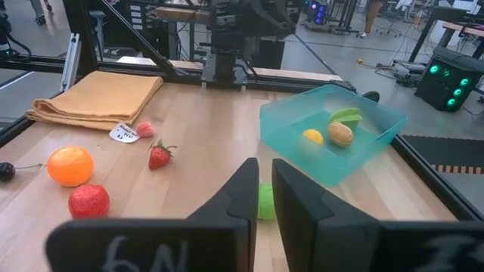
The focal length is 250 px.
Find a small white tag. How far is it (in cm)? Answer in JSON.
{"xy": [123, 134], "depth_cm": 44.7}
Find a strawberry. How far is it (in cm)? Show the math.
Position in the image: (160, 155)
Opposite edges: (151, 153), (169, 159)
Size in the image = sqrt((169 - 151)^2 + (159 - 153)^2) = 19 px
Real size ≈ 3.0 cm
Depth = focal length * real size / size in the image = 250 * 3.0 / 19 = 39.5 cm
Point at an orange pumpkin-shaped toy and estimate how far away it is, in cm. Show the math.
Position in the image: (71, 162)
Opposite edges: (70, 146), (70, 186)
Size in the image = 186 - 146 = 40 px
Real size ≈ 5.3 cm
Depth = focal length * real size / size in the image = 250 * 5.3 / 40 = 33.1 cm
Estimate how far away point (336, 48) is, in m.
4.40
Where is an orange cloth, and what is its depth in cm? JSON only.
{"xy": [104, 101], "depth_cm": 51.0}
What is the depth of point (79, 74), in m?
0.64
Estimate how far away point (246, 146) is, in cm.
46.7
